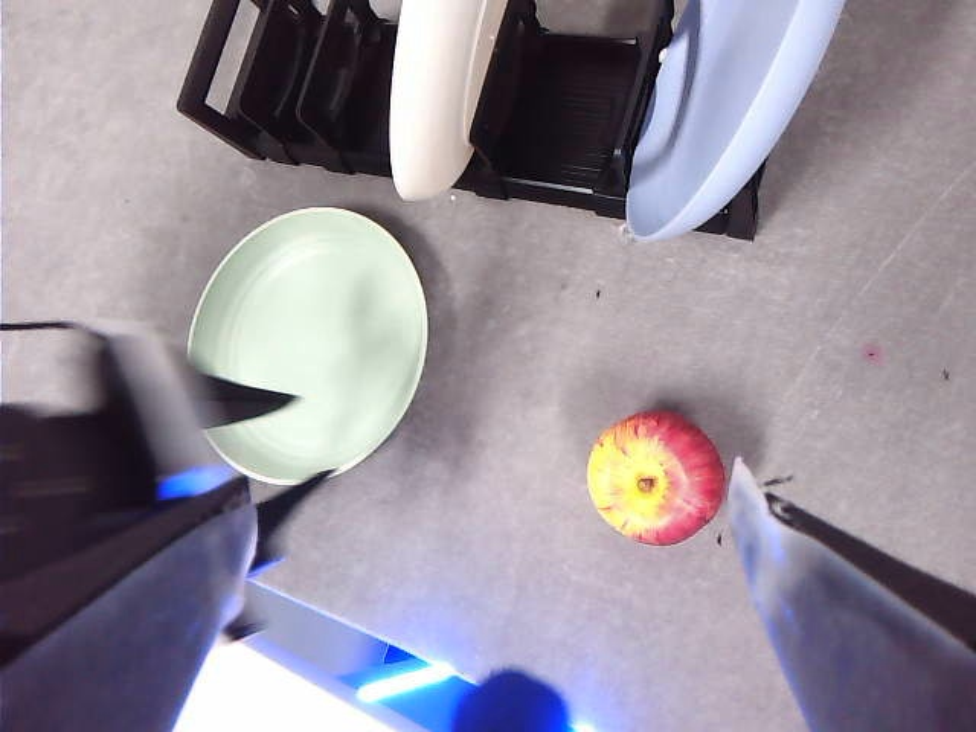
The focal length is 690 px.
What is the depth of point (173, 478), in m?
0.28
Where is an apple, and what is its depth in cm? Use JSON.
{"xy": [656, 476], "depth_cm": 35.2}
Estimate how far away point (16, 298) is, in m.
0.63
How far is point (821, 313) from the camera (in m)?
0.39
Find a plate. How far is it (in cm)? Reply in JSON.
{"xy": [313, 308], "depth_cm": 51.6}
